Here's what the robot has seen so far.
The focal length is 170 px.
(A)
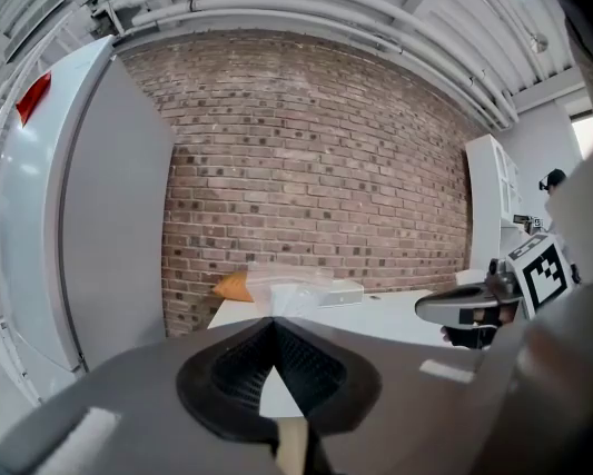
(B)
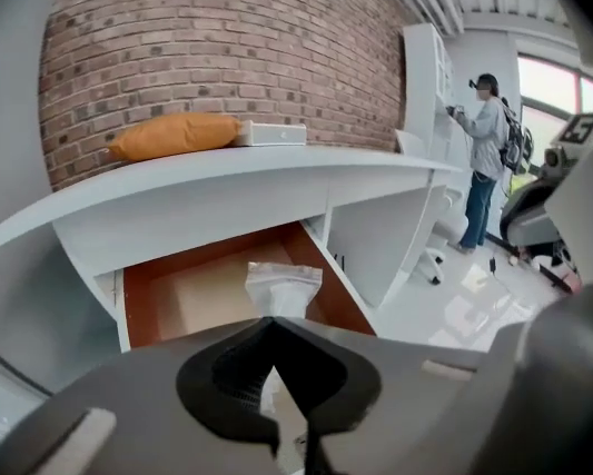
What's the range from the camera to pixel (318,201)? 23.5 cm
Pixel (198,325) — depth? 22.5 cm
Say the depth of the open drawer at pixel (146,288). 20.2 cm
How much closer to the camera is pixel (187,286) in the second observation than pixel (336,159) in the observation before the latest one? 60.4 cm
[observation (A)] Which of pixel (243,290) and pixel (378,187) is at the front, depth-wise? pixel (243,290)
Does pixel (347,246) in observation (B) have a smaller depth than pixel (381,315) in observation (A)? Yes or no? no
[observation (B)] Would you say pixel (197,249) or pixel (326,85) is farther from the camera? pixel (326,85)
